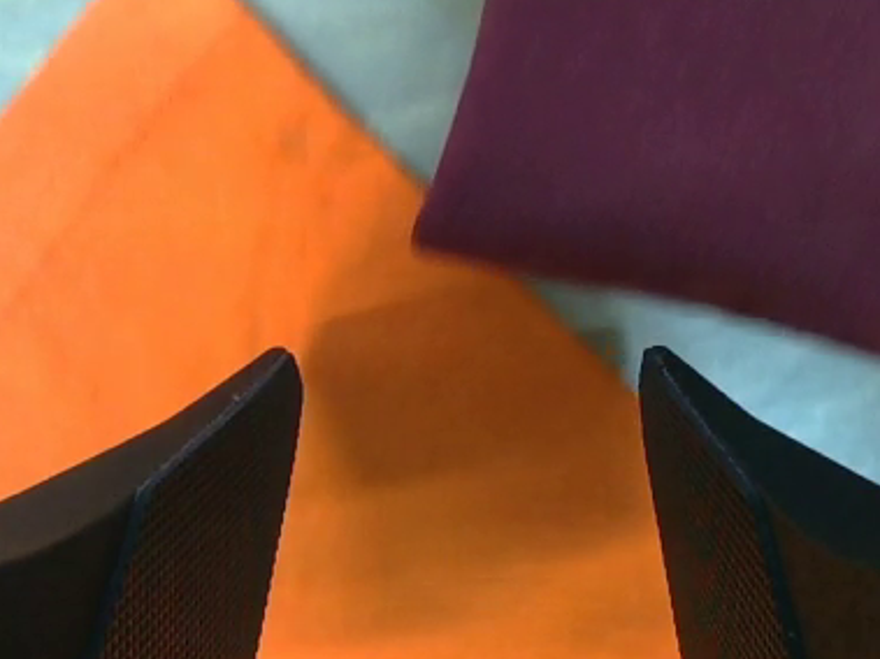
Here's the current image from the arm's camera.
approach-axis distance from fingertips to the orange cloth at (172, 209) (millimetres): 25
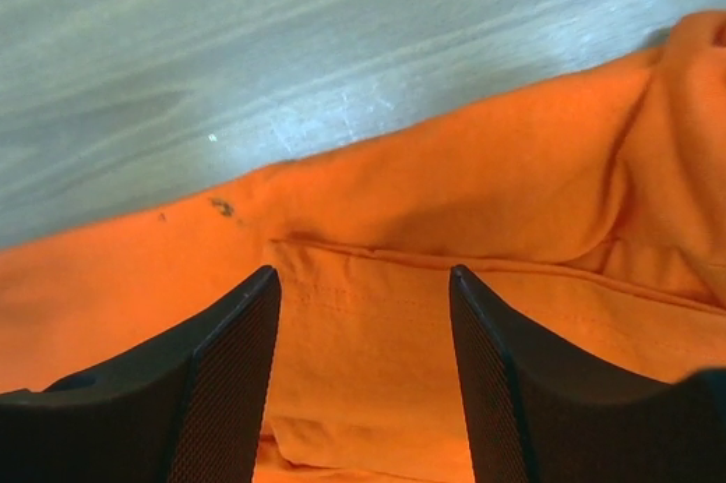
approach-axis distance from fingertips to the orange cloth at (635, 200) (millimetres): 21
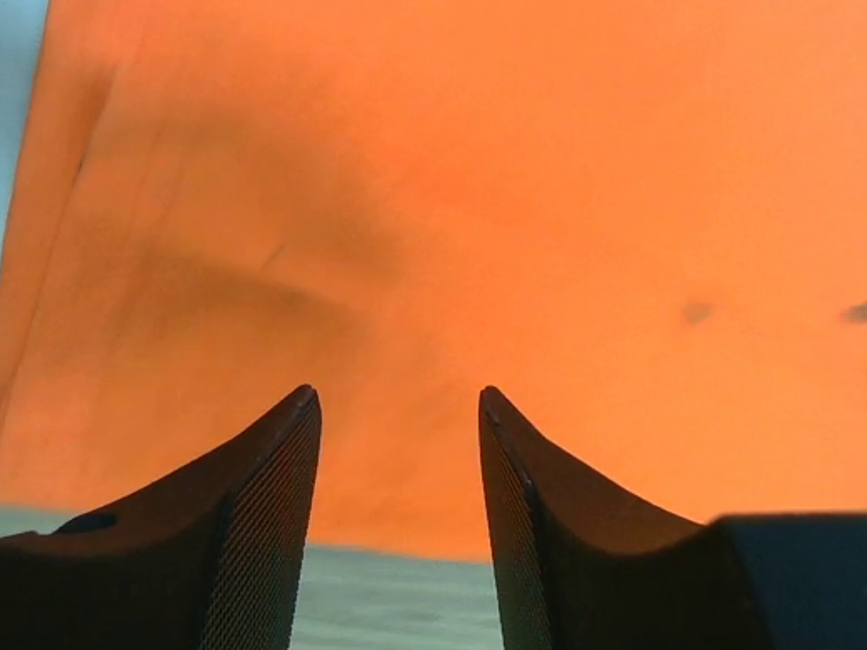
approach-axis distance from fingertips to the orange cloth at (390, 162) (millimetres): 66
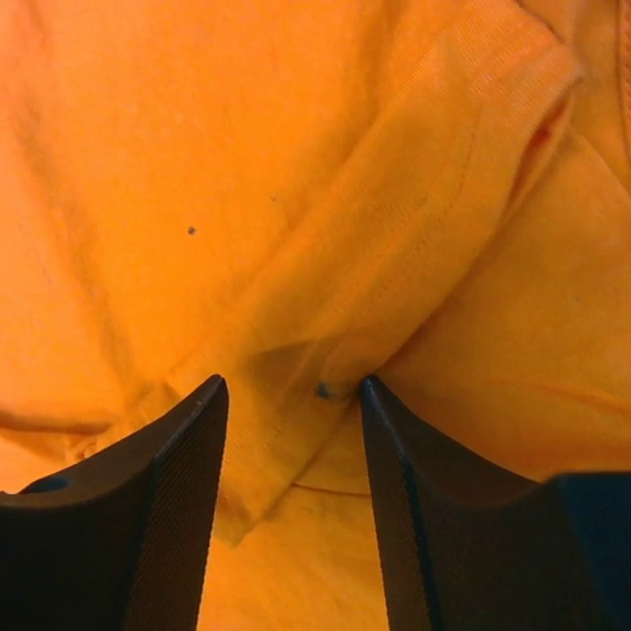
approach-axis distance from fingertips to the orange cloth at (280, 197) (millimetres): 41
